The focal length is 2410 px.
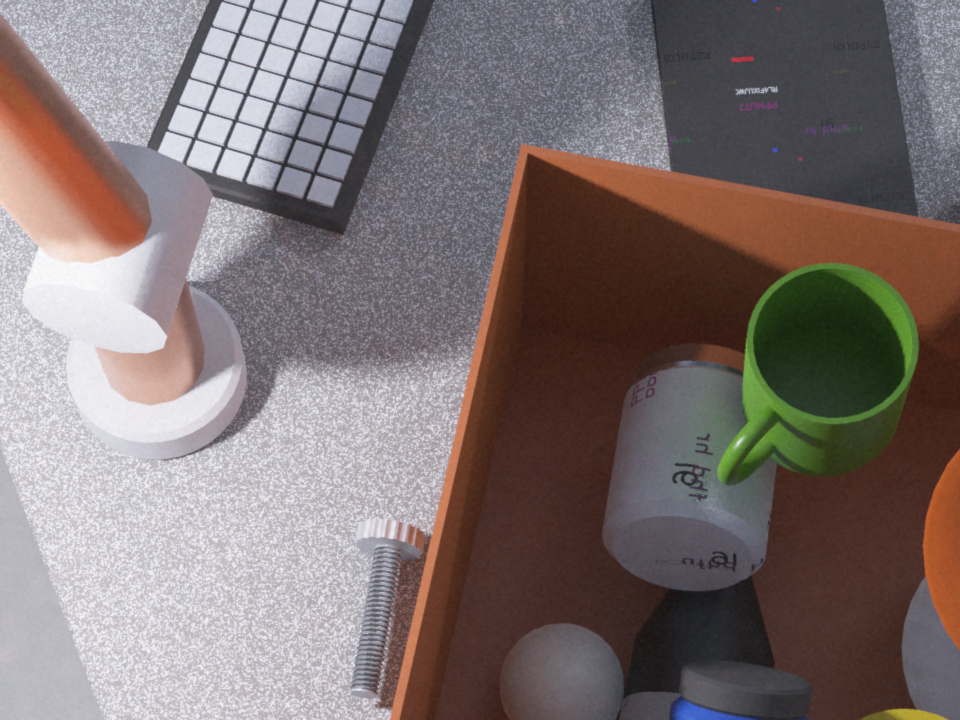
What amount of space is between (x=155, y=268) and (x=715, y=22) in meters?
0.44

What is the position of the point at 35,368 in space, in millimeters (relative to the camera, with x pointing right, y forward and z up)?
(-259, 1406, -5)

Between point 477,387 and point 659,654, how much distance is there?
19.0 cm

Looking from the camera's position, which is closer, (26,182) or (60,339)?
(26,182)

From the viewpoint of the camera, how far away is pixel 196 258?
1.43m

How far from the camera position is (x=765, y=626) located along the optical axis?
1.34 meters

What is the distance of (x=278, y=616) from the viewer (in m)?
1.35

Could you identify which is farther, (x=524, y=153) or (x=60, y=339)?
(x=60, y=339)

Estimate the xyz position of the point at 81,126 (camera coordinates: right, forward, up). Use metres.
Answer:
(-0.189, 1.143, 0.111)

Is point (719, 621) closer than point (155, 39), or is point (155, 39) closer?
point (719, 621)

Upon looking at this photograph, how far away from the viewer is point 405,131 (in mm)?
1467

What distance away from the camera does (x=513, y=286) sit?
1.29 metres

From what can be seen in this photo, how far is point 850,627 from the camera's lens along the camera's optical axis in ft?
4.40

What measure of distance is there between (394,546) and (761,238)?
0.27 metres

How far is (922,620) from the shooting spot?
130.9 centimetres

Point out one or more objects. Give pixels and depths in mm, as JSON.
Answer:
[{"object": "mug", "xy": [823, 369], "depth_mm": 1251}]

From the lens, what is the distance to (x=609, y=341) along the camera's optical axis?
140.4 cm

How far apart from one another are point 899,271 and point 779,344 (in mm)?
72
